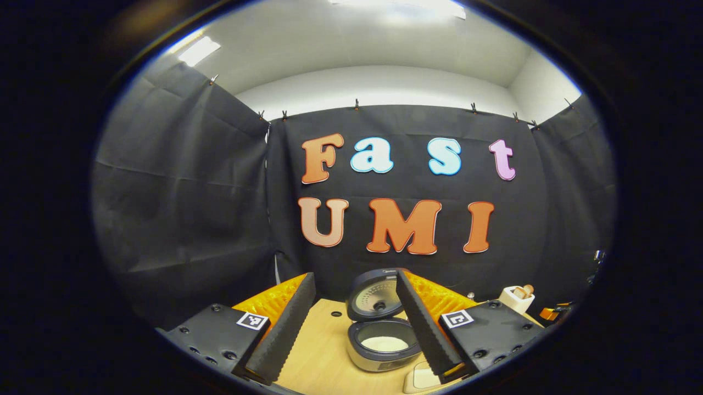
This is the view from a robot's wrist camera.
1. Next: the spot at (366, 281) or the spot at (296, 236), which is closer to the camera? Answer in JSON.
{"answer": "spot at (366, 281)"}
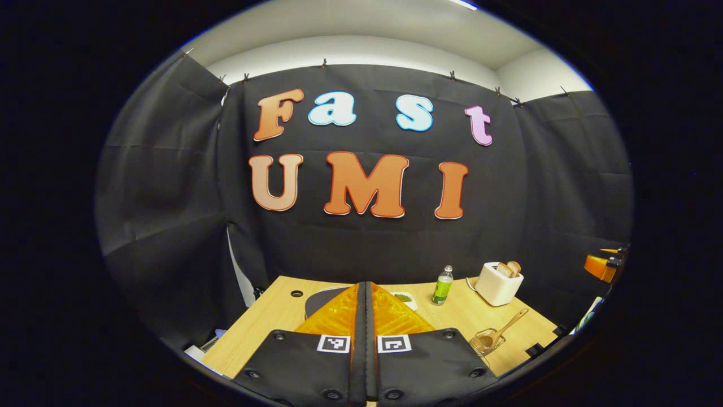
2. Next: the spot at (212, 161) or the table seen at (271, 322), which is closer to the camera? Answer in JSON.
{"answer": "table seen at (271, 322)"}
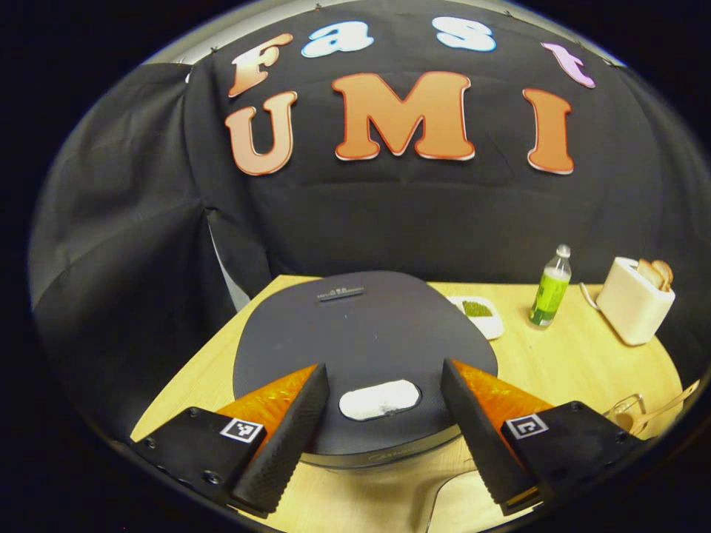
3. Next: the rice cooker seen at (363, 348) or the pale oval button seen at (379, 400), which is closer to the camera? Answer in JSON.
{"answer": "pale oval button"}
